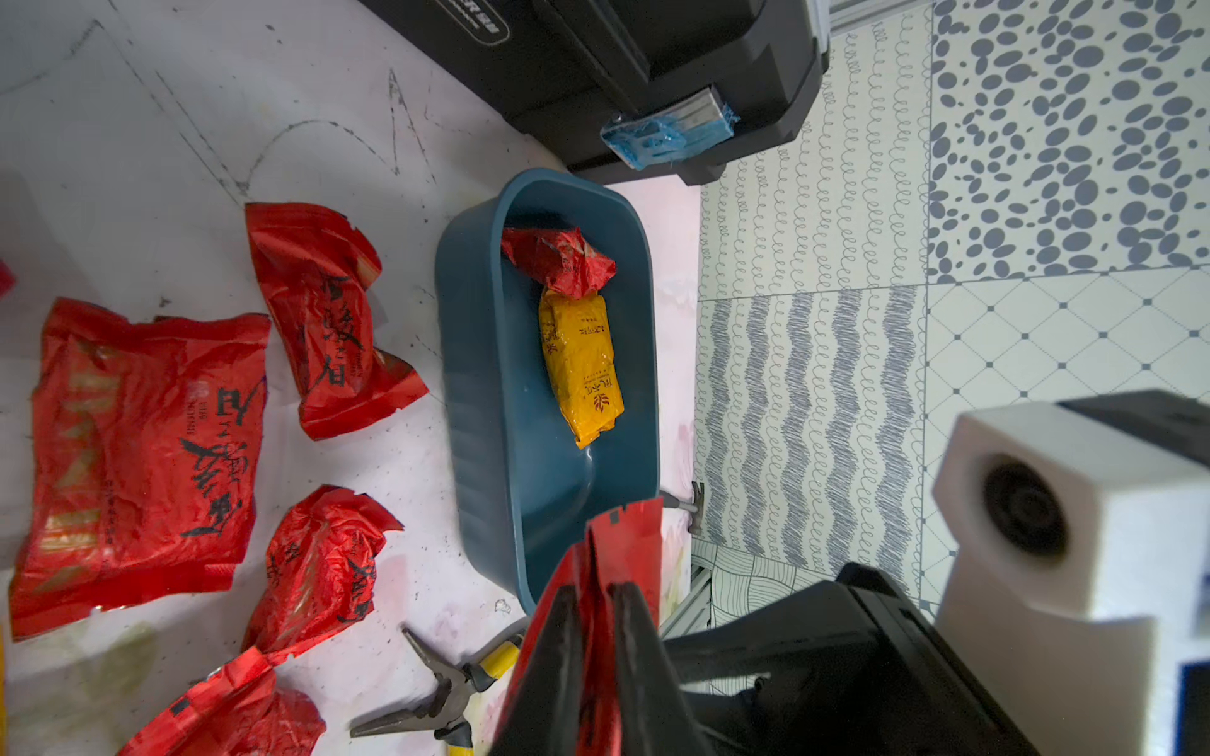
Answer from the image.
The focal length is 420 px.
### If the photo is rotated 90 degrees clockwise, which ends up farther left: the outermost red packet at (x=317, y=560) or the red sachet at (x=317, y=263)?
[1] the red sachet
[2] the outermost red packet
2

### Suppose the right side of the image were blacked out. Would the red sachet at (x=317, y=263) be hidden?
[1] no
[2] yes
1

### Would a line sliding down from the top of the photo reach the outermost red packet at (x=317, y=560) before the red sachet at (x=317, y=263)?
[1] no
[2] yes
1

